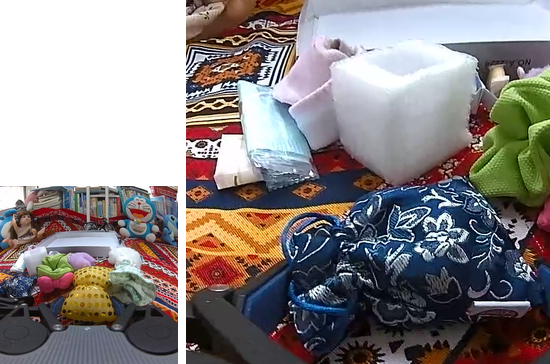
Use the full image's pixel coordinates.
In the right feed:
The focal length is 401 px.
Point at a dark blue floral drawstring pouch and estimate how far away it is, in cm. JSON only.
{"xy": [412, 253], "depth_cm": 12.9}
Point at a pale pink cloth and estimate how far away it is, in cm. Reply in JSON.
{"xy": [317, 87], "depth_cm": 21.8}
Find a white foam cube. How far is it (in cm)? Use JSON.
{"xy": [402, 109], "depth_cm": 18.3}
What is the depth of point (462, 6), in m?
0.45
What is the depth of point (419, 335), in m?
0.14
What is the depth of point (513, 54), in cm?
27.7
